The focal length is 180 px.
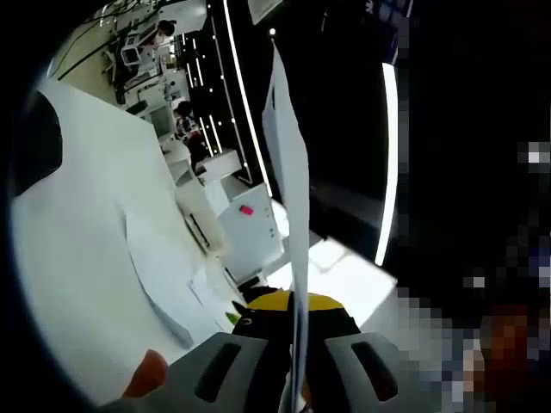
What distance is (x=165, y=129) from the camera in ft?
5.419

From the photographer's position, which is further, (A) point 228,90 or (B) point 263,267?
(A) point 228,90

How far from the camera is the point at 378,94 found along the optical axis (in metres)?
1.662

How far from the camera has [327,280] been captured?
2.806 m

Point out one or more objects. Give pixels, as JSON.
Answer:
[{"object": "counter", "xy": [77, 242]}]

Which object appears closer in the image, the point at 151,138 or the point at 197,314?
the point at 197,314

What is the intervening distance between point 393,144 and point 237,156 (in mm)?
5001

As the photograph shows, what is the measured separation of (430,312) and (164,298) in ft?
9.845

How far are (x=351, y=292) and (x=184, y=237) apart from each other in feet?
8.572

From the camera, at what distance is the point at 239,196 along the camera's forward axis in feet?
4.206

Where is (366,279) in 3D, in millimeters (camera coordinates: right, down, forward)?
(1213, 1156, 2604)

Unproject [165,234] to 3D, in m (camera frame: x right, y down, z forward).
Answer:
(-0.300, 0.064, 0.355)

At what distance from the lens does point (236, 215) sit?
4.372ft

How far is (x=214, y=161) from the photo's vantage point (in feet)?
17.116

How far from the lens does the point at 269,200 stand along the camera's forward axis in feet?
4.872

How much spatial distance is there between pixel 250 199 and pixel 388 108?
1.516 metres

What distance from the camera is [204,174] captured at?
509.9 cm

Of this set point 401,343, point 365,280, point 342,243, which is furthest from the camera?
point 342,243
